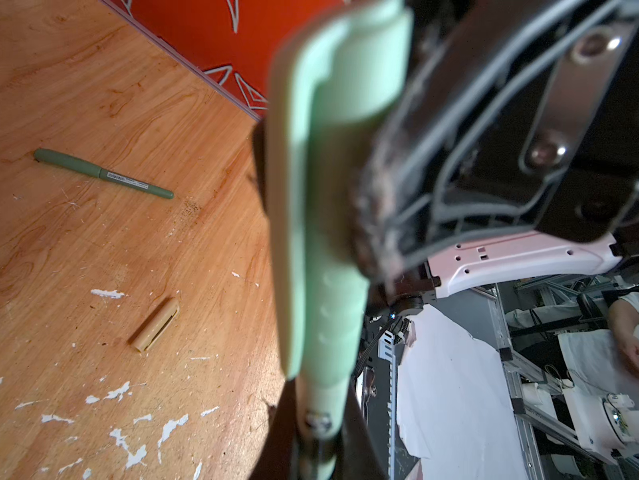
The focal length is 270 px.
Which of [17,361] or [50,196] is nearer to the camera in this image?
[17,361]

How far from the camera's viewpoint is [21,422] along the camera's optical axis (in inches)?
8.45

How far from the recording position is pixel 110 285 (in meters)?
0.28

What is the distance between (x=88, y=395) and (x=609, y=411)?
1066 millimetres

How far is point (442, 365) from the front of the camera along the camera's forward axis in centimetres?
54.8

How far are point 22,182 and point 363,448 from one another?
396 mm

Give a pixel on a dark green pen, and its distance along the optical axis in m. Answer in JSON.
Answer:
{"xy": [102, 172], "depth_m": 0.311}

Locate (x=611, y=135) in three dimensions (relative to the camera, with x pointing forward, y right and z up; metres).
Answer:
(0.068, 0.073, 0.024)

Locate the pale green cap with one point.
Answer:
[331, 174]

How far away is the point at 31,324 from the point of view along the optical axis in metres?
0.24

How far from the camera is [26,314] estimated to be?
238mm

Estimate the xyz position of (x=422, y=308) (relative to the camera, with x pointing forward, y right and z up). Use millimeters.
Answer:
(384, 143, -89)

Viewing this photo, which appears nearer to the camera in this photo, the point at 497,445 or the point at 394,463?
the point at 394,463

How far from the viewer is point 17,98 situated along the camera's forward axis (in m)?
0.30

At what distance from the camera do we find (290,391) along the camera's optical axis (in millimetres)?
83

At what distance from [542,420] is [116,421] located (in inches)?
33.42

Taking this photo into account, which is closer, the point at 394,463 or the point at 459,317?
the point at 394,463

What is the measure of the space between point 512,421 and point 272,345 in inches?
23.30

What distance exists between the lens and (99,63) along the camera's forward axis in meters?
0.37
